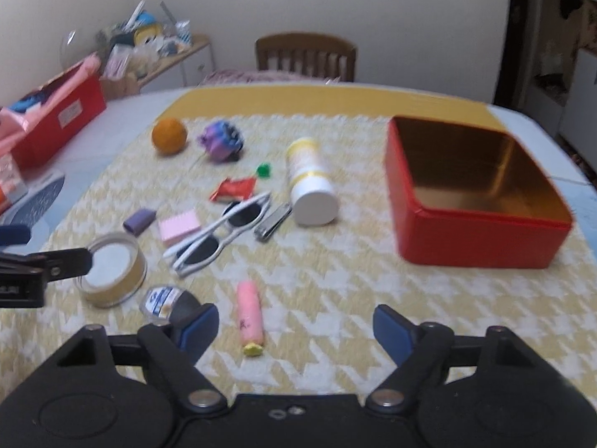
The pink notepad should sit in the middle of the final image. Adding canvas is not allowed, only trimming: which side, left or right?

right

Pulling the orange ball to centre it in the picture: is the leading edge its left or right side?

right

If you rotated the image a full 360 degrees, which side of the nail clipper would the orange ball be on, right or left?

left

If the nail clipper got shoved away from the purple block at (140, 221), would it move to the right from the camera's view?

yes

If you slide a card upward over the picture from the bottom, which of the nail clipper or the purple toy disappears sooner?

the nail clipper

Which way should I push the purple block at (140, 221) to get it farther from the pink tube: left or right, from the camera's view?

left

